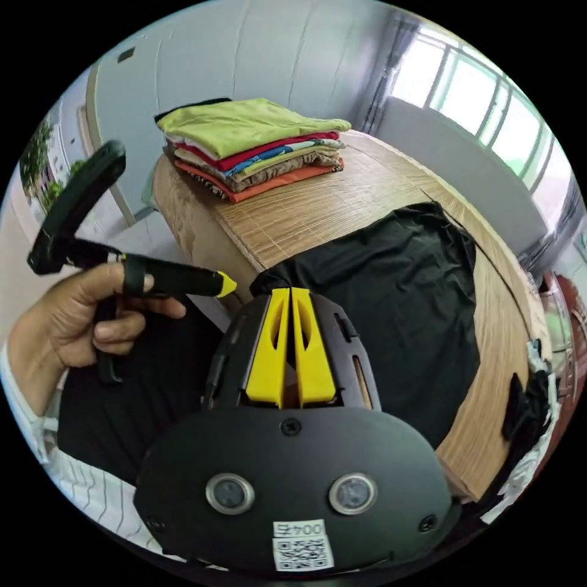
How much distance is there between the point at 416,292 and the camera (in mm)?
246

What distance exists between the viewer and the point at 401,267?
0.26 m

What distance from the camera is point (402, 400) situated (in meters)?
0.16

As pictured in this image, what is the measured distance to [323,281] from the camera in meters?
0.21

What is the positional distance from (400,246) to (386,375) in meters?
0.23

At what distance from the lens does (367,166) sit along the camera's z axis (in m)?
0.50

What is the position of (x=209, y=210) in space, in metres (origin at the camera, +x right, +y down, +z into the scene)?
(-0.156, -0.161, 0.265)

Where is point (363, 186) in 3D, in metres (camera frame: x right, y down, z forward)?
(0.193, -0.316, 0.400)

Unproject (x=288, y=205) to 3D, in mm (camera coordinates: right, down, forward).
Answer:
(-12, -173, 294)

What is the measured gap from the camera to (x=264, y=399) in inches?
2.29

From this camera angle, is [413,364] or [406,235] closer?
[413,364]

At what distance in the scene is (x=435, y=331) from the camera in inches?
8.39

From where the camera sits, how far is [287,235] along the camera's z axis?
258 millimetres

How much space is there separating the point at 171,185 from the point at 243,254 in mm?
387

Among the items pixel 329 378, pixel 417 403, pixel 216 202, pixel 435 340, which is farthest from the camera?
pixel 216 202

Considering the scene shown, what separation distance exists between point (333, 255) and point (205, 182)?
12.53 inches

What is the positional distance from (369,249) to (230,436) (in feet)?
0.94

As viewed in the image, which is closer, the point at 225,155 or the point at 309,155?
the point at 225,155

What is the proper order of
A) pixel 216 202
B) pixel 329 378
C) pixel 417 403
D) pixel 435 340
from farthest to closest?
1. pixel 216 202
2. pixel 435 340
3. pixel 417 403
4. pixel 329 378

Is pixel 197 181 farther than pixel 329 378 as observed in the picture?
Yes

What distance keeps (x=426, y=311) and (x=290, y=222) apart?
0.27m

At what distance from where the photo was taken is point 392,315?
218mm

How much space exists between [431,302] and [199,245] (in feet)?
1.44
